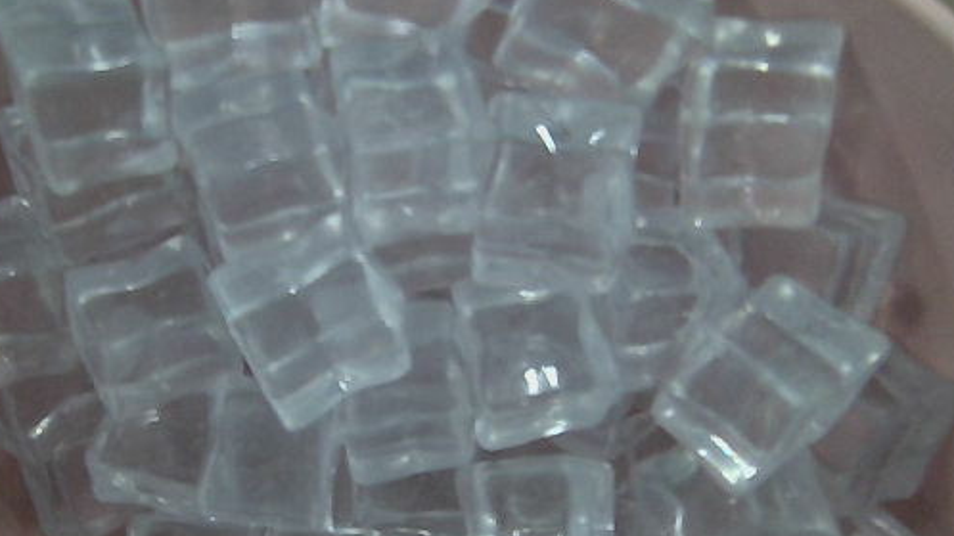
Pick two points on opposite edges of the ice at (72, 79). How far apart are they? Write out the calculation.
True size ≈ 2.3 cm
Edge pixels: (13, 97), (160, 53)
Apparent size = sqrt((160 - 13)^2 + (97 - 53)^2) = 153 px
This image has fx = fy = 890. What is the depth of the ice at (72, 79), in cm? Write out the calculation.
Depth = focal length * true size / apparent size = 890 * 2.3 / 153 = 13.4 cm
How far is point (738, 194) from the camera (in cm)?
13.7
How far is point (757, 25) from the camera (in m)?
0.129
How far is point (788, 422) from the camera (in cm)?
13.0
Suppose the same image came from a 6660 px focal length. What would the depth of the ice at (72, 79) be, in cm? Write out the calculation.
Depth = focal length * true size / apparent size = 6660 * 2.3 / 153 = 100.1 cm
